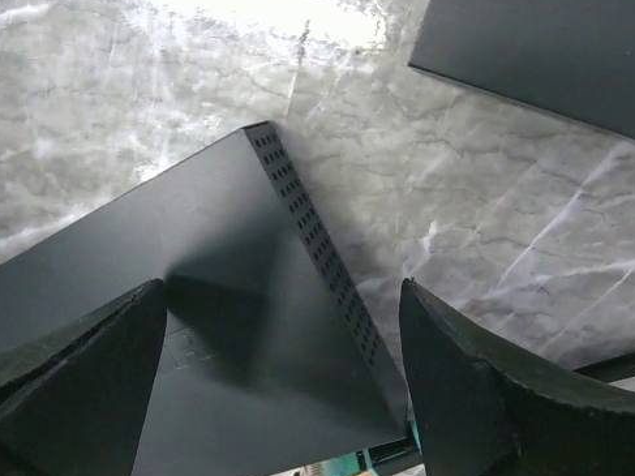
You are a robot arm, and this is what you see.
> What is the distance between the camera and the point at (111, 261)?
The depth is 15.3 cm.
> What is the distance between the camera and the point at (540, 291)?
The depth is 15.4 cm.
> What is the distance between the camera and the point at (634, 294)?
The depth is 14.9 cm.
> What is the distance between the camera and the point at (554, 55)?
The depth is 11.4 cm.
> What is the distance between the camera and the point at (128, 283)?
The depth is 15.4 cm.
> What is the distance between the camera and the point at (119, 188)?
The depth is 17.4 cm.
